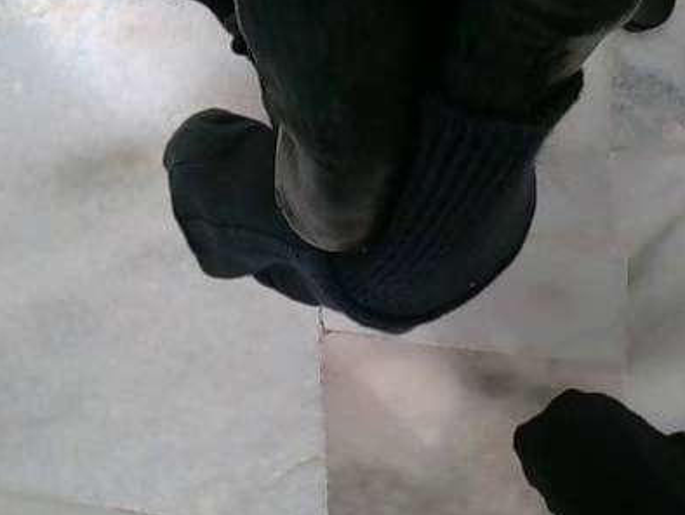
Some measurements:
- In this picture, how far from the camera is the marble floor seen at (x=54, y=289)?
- Roughly 626 millimetres.
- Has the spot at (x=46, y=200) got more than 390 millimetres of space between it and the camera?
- Yep
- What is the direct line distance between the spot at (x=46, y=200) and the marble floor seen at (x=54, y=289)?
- Around 77 millimetres, point to point.
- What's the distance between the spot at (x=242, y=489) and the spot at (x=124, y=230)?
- Looks like 263 millimetres.
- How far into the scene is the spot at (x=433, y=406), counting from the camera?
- Roughly 658 millimetres from the viewpoint.
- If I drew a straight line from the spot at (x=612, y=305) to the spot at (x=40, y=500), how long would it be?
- roughly 565 millimetres
